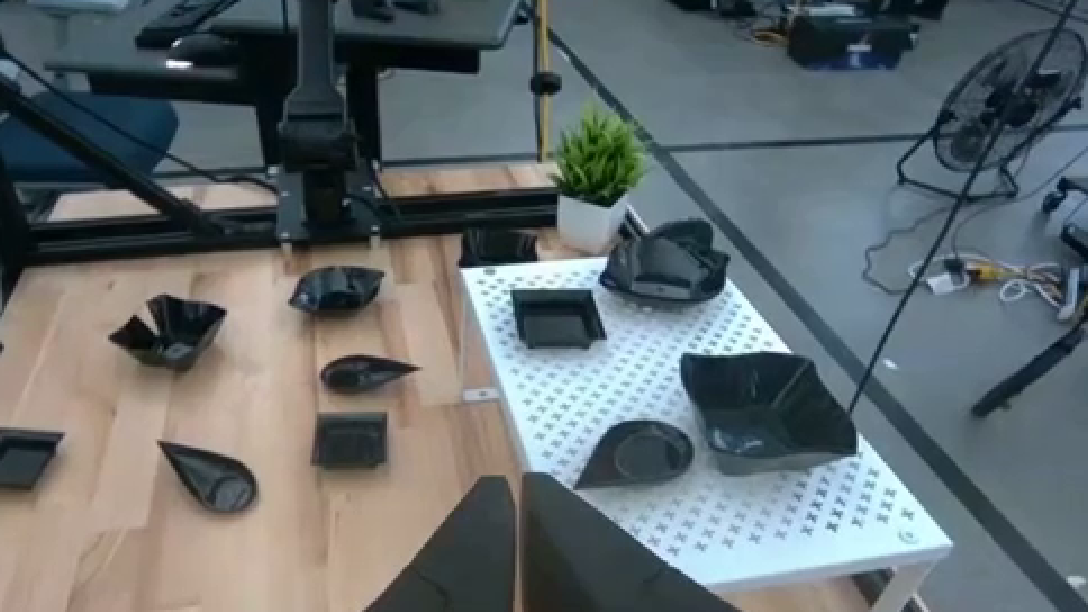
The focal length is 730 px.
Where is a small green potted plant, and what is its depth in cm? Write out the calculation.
Location: (601, 149)
Endpoints: (564, 240), (619, 119)
Size in pixels = √((619 − 564)² + (240 − 119)²) = 133 px
Actual size ≈ 14.8 cm
Depth = focal length × actual size ÷ size in pixels = 730 × 14.8 ÷ 133 = 81.2 cm
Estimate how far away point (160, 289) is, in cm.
81.5
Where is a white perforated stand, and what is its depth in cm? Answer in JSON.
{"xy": [826, 523], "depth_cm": 41.1}
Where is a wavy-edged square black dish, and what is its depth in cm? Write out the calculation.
Location: (556, 311)
Endpoints: (515, 319), (601, 319)
Size in pixels = 601 − 515 = 86 px
Actual size ≈ 6.3 cm
Depth = focal length × actual size ÷ size in pixels = 730 × 6.3 ÷ 86 = 53.5 cm
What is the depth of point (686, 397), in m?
0.485
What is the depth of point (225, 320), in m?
0.774
